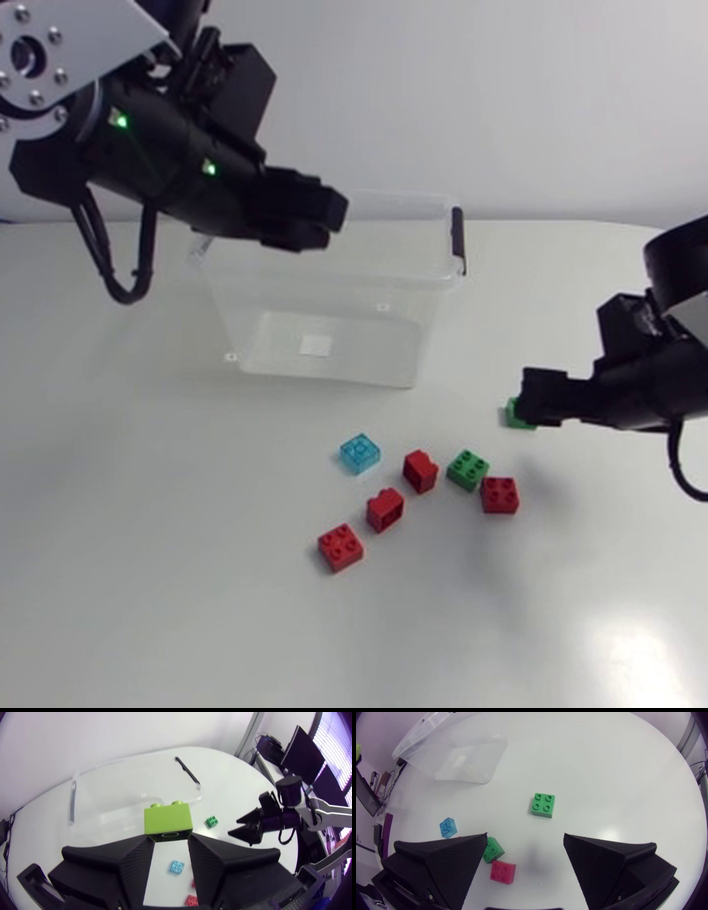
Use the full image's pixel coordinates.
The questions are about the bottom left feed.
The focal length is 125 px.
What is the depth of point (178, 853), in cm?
34.1
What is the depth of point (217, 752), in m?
0.771
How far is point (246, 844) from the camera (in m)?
0.379
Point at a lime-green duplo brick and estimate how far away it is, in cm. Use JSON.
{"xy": [167, 820], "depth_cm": 9.2}
